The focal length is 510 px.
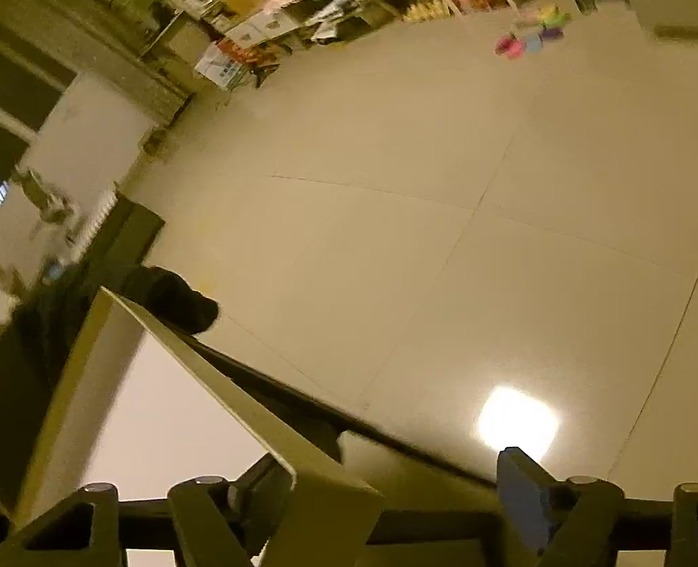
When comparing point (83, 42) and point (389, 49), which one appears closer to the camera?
point (389, 49)

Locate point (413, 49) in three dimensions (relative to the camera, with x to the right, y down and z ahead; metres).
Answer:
(0.245, -0.980, 1.956)

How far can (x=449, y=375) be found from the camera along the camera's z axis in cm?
109.2

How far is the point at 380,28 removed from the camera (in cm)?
226.9

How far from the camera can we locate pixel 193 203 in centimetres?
277.0

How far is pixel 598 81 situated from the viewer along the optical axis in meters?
1.202

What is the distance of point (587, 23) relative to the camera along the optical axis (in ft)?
4.412

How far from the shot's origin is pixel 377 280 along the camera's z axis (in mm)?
1411

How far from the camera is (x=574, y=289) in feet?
3.218

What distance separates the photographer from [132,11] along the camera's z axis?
3.861 m

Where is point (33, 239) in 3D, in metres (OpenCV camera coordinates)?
(-2.792, -0.460, 3.872)

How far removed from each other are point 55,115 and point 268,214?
125.06 inches

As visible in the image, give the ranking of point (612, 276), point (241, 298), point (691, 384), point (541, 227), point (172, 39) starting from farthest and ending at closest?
point (172, 39) > point (241, 298) > point (541, 227) > point (612, 276) > point (691, 384)

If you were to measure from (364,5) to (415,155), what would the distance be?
105.4 cm

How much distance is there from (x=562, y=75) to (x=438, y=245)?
63.9cm

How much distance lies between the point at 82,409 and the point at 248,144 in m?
2.472

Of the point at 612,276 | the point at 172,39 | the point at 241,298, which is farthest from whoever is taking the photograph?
the point at 172,39

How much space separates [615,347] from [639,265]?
0.597 ft

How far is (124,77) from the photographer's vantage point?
3.996m

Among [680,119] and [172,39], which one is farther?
[172,39]

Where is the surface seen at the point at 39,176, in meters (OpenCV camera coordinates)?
(-2.714, -0.995, 3.804)

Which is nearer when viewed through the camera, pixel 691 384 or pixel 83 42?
pixel 691 384

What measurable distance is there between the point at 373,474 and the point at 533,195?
0.767 metres
